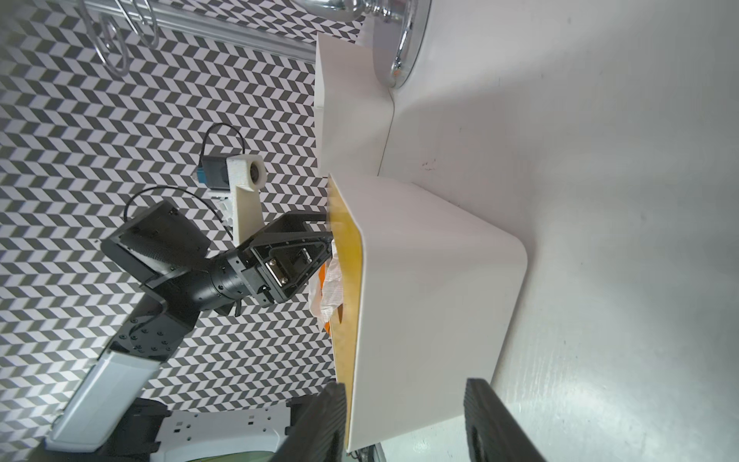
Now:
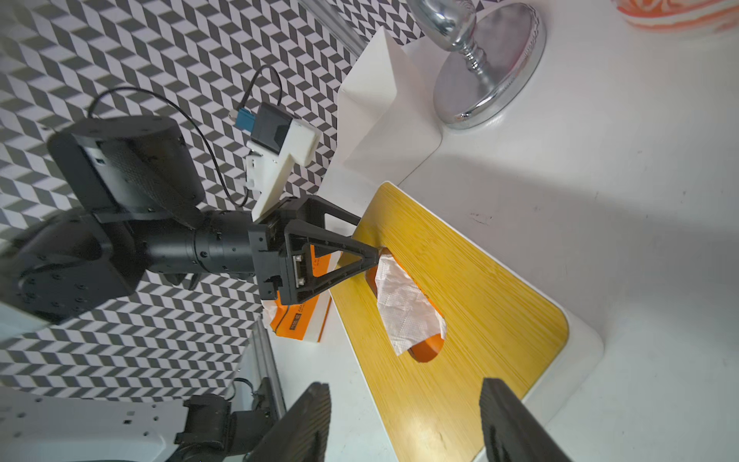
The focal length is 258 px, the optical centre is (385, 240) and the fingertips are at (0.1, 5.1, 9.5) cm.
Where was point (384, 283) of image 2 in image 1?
[332, 262]
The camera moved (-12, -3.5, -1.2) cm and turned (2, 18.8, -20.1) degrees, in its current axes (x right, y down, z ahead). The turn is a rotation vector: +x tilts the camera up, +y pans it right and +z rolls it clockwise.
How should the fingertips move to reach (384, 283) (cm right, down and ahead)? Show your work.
In image 1: (332, 262)
Lens distortion: small
Corrected for the turn = (332, 262) rotated by (-2, -18.8, 20.1) degrees = (228, 236)
Disparity in x = 228 - 384 = -156 px
Pixels from centre = 228 - 385 = -157 px
Depth = (focal length · move right - pixels from centre · move ahead) / disparity = (258 · (-12) - (-157) · (-1.2)) / (-156) = (-3096 - 188.4) / (-156) = -3284.4 / (-156) = 21.1 cm
Right of the camera ≈ -0.1 cm
Down from the camera ≈ 3.3 cm
Offset = (right, down, depth) - fingertips = (-0.1, 3.3, 21.1) - (0.1, 5.1, 9.5) = (-0.2, -1.8, 11.6) cm
Is that point where the fingertips would close? no
